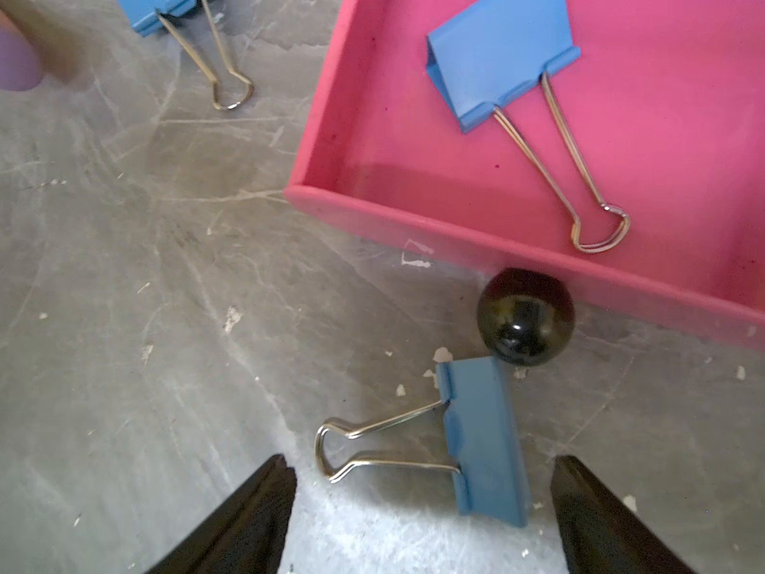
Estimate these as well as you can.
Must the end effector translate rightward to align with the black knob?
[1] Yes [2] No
1
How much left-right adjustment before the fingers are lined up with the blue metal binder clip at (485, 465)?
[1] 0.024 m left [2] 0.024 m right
2
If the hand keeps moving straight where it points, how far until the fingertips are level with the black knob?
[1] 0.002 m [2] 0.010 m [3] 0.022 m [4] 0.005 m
3
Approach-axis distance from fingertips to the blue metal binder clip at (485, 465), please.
0.015 m
